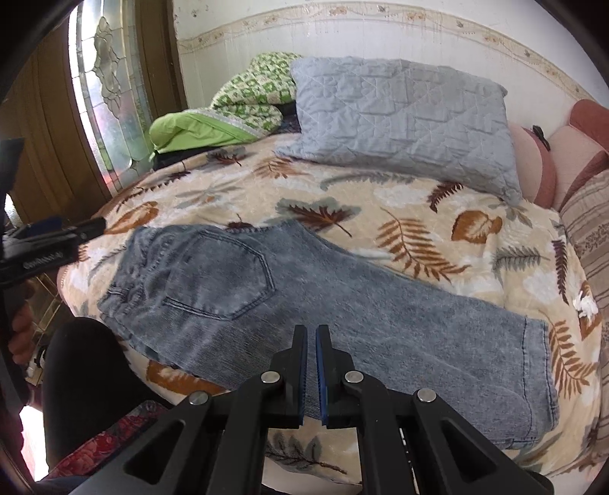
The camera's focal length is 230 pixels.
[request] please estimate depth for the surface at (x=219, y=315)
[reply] about 244 mm
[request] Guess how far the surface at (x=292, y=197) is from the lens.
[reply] about 441 mm
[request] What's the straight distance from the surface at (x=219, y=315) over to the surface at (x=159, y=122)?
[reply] about 685 mm
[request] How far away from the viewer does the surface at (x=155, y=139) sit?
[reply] about 551 mm
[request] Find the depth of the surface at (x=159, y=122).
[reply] about 515 mm
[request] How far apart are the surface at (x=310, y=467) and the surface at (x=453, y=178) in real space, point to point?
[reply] about 626 mm
